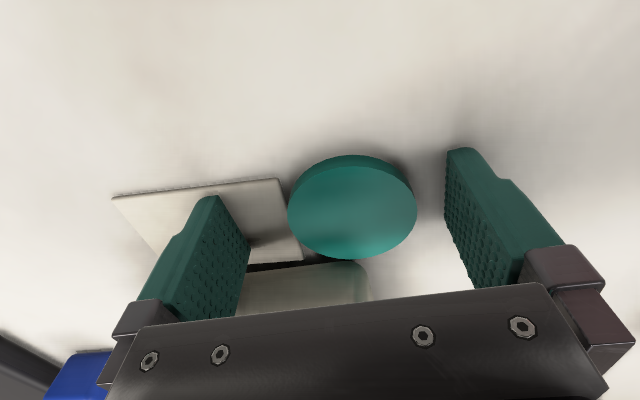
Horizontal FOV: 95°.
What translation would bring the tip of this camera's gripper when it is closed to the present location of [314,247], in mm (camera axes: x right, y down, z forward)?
(-9, 20, 10)

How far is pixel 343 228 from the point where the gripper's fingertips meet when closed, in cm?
1.1

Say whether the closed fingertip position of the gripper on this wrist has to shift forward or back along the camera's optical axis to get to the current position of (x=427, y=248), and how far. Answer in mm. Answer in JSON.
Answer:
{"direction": "forward", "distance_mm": 19}

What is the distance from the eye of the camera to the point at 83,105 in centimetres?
10.6

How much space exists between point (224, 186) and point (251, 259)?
1.96 inches

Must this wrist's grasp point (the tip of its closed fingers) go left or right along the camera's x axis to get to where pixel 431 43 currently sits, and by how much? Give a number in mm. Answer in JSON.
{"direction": "right", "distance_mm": 27}

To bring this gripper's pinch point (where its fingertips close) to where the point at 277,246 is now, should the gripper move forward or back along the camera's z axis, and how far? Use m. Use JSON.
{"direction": "forward", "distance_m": 0.018}

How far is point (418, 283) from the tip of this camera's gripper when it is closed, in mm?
79

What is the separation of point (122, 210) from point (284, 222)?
0.08 meters

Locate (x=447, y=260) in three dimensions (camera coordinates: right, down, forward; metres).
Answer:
(0.068, 0.032, 0.156)

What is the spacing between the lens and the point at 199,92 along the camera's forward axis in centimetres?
10.1

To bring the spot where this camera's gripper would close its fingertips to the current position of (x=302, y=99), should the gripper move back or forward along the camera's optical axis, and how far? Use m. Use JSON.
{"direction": "back", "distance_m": 0.030}

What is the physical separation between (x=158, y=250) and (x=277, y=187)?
0.268 feet

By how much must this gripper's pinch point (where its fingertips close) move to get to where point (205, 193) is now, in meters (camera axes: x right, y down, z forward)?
(-0.056, -0.006, -0.004)

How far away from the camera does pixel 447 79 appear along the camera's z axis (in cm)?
9.5

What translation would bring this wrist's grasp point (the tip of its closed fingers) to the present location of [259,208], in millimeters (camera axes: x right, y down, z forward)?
(-34, 1, 1)

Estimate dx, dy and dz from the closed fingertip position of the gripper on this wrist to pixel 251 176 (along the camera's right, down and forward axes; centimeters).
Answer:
(-3.6, -1.3, -0.7)

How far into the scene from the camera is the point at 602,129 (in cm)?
10.4

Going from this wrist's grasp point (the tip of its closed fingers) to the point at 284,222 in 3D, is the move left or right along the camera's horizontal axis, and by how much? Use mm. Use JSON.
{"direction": "left", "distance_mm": 23}

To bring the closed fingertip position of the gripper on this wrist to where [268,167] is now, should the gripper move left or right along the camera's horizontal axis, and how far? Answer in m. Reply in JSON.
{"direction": "left", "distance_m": 0.028}
